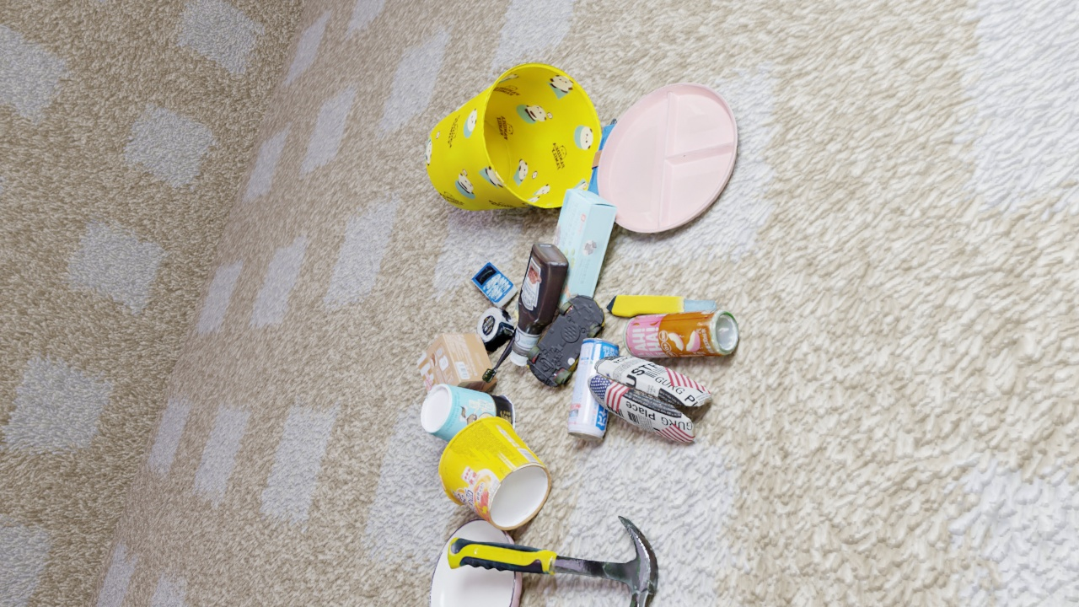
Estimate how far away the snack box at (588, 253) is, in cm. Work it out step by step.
Opposite edges: (593, 193), (562, 303)
Actual size ~ 17.3 cm
Apparent size = sqrt((593 - 562)**2 + (303 - 193)**2) = 114 px
Focal length ~ 770 px
Depth = focal length * actual size / apparent size = 770 * 17.3 / 114 = 116.9 cm
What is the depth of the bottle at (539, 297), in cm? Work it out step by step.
Opposite edges: (554, 244), (520, 366)
Actual size ~ 19.1 cm
Apparent size = sqrt((554 - 520)**2 + (366 - 244)**2) = 127 px
Depth = focal length * actual size / apparent size = 770 * 19.1 / 127 = 115.8 cm
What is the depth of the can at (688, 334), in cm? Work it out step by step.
Opposite edges: (624, 339), (739, 331)
Actual size ~ 14.5 cm
Apparent size = sqrt((739 - 624)**2 + (339 - 331)**2) = 115 px
Depth = focal length * actual size / apparent size = 770 * 14.5 / 115 = 97.1 cm
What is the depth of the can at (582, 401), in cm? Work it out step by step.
Opposite edges: (600, 339), (584, 438)
Actual size ~ 14.0 cm
Apparent size = sqrt((600 - 584)**2 + (438 - 339)**2) = 100 px
Depth = focal length * actual size / apparent size = 770 * 14.0 / 100 = 107.8 cm
